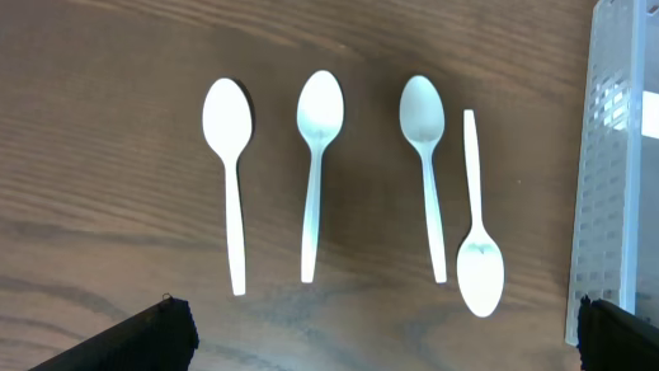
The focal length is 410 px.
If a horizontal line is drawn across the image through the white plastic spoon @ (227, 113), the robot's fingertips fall below it.
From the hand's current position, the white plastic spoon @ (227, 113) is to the left.
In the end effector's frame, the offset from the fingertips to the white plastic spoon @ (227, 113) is 0.123 m to the left, 0.028 m down and 0.246 m forward.
